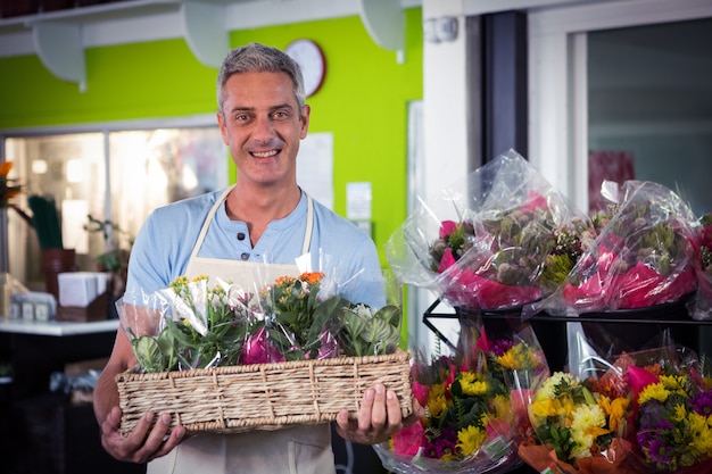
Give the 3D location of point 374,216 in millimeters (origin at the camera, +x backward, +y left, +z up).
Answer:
(-5488, -107, 117)

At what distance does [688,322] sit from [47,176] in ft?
19.4

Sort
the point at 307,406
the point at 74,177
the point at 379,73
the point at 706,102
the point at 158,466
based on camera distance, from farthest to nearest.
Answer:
the point at 74,177, the point at 379,73, the point at 706,102, the point at 158,466, the point at 307,406

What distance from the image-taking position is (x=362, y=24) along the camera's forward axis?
18.0 feet

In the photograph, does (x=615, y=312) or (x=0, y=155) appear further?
(x=0, y=155)

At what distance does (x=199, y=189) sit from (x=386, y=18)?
6.01 feet

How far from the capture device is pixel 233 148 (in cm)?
201

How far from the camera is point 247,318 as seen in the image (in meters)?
1.76

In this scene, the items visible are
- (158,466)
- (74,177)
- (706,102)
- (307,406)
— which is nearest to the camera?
(307,406)

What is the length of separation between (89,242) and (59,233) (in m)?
2.06

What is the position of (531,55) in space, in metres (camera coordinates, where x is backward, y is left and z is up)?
(-3.75, -0.68, 0.71)

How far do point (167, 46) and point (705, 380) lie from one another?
494 centimetres

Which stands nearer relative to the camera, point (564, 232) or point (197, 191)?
point (564, 232)

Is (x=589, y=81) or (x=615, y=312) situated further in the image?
(x=589, y=81)

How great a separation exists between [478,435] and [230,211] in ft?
2.41

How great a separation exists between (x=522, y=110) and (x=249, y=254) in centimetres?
194

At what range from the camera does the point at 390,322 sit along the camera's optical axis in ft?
5.80

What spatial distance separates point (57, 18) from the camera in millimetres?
6293

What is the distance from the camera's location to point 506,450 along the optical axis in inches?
82.6

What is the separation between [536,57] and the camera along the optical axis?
375cm

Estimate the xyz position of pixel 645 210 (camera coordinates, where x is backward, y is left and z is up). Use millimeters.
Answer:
(-2270, -683, 62)

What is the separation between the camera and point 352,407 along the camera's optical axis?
5.54 ft

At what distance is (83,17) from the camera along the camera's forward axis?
20.4 feet
